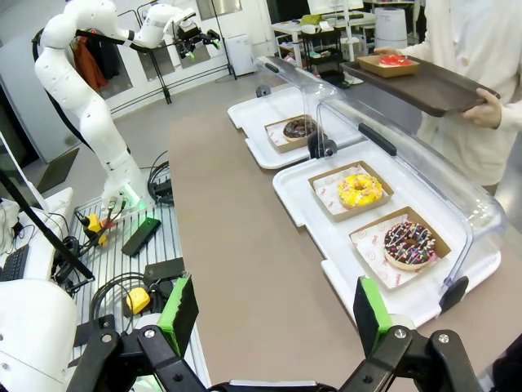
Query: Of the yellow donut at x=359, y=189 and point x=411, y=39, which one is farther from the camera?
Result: point x=411, y=39
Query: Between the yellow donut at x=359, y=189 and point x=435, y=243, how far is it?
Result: roughly 0.20 meters
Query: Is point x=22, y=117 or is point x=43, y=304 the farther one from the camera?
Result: point x=22, y=117
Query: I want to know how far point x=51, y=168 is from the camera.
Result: roughly 3.30 meters
